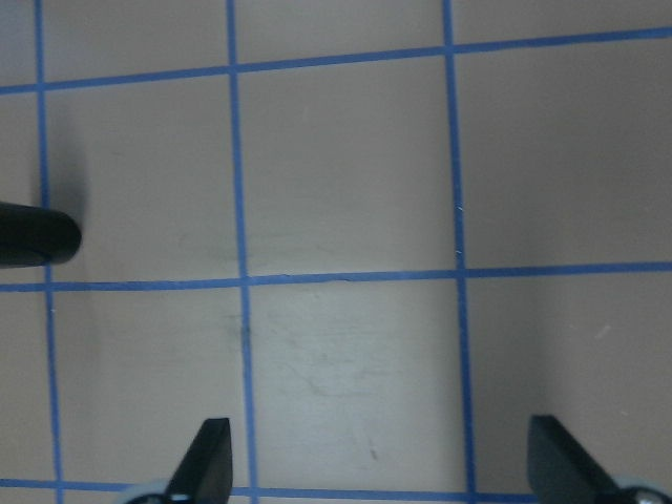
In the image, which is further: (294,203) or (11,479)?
(11,479)

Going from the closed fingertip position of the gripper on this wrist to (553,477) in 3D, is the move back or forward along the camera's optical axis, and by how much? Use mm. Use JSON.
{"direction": "back", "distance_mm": 32}

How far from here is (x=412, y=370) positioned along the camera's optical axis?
0.530m

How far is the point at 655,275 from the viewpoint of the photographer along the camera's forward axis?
50.0cm

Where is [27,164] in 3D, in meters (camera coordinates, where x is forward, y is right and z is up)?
(0.585, -0.378, 0.105)

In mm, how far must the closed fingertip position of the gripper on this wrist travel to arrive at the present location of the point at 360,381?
387

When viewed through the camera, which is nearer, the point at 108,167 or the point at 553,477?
the point at 553,477

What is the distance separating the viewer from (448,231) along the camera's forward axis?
1.723 feet

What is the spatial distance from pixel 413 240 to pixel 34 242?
1.314 ft

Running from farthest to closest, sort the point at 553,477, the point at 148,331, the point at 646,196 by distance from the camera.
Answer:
the point at 148,331, the point at 646,196, the point at 553,477

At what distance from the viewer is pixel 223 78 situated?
1.819 feet

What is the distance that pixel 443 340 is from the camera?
526 millimetres

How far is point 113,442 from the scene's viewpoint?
0.573 meters

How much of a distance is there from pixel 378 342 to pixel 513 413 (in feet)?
0.528

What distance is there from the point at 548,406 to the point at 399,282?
0.667 feet

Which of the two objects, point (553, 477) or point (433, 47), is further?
point (433, 47)

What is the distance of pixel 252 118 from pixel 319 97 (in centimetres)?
8.0

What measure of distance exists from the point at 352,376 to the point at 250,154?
274 millimetres

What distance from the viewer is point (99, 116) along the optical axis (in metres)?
0.573

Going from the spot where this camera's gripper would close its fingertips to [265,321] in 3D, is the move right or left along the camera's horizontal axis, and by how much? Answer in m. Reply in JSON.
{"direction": "left", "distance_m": 0.097}

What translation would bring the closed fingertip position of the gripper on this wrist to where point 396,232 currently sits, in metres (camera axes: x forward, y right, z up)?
(0.372, 0.049, 0.079)

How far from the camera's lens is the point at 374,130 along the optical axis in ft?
1.754

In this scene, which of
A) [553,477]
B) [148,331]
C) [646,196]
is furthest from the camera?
[148,331]

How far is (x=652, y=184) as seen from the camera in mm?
500

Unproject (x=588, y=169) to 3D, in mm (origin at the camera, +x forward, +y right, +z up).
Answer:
(507, 259, 85)

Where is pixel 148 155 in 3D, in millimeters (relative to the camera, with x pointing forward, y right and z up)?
(566, -224, 111)

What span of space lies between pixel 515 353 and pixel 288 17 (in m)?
0.445
